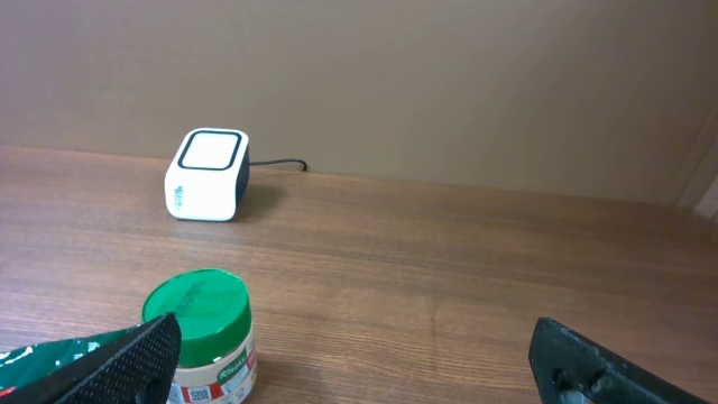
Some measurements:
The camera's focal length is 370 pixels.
**Question:** What lateral offset separates the green-lidded jar from the gripper's fingertips?
**Answer:** 9.1 cm to the left

**Question:** 5.4 cm forward along the gripper axis — would that still leave it short of the green-lidded jar? Answer yes or no.
**Answer:** yes

**Question:** How far ahead of the fingertips is the scanner, measured along the gripper's pointing direction?
**Answer:** about 35.4 cm

**Question:** Does the end effector have to travel left to line up with the scanner? Answer yes or no.
**Answer:** yes

